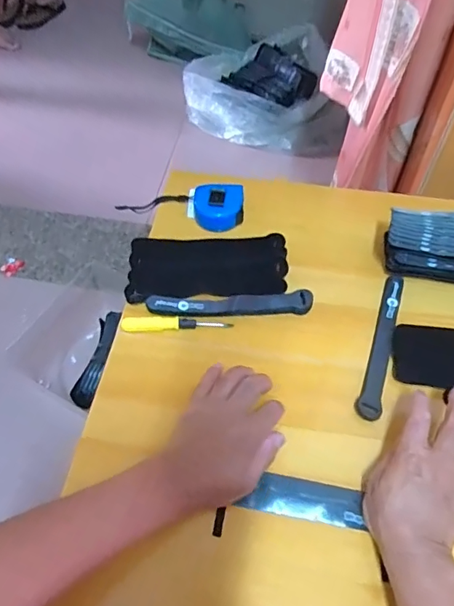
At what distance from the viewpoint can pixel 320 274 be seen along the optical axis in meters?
0.613

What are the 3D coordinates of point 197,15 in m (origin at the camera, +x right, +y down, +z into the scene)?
(-0.104, -1.008, 1.685)

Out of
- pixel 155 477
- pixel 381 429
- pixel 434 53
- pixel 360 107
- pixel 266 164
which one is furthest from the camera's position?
pixel 266 164

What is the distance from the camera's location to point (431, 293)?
603 millimetres

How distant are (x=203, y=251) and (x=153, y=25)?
4.639 ft

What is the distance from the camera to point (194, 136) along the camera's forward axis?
1.572 metres

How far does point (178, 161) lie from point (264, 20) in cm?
64.8

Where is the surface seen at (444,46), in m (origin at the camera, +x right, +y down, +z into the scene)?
(0.331, -0.390, 0.730)

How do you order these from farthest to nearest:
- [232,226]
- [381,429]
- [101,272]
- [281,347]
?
1. [101,272]
2. [232,226]
3. [281,347]
4. [381,429]

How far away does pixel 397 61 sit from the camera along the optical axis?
2.463ft

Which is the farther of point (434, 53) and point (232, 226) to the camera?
point (434, 53)

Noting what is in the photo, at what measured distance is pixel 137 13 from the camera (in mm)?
1662

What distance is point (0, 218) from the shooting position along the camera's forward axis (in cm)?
132.2

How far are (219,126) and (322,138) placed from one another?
0.324 metres

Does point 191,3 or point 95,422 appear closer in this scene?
point 95,422

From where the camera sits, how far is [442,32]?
717mm

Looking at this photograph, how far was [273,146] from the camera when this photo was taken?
5.077 feet

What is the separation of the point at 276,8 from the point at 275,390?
1.644m

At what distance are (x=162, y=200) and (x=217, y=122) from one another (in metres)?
0.916

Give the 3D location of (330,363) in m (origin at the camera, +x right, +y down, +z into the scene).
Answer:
(0.119, 0.070, 0.550)

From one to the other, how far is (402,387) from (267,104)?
1.181 meters

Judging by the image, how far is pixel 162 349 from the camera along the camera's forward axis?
1.829 ft

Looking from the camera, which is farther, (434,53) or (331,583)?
(434,53)
